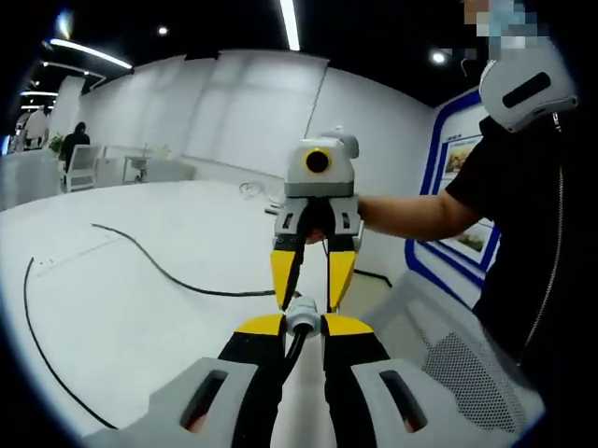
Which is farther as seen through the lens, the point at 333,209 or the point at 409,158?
the point at 409,158

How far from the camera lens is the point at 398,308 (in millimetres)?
268

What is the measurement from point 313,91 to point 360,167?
1.15 meters

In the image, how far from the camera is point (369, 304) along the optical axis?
187.8 centimetres

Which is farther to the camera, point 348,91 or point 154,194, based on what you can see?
point 348,91

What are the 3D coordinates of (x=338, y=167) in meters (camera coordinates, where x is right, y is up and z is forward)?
(0.038, 0.062, 0.199)

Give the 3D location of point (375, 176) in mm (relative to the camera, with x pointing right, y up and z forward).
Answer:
(889, 612, 2256)

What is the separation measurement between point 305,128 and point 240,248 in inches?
83.02

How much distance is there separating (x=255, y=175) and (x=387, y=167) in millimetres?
1656

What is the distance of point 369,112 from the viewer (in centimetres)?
207.0

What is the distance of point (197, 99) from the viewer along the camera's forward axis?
222.0 centimetres

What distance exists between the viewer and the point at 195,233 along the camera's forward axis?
21.92 inches

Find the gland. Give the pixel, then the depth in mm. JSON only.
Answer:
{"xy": [301, 313], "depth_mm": 115}

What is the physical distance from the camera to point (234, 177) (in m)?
2.46

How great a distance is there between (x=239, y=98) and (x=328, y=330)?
9.526 feet

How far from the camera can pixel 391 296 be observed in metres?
0.29

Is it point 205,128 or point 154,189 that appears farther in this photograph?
point 205,128

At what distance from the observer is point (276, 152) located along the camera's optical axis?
234.0 centimetres
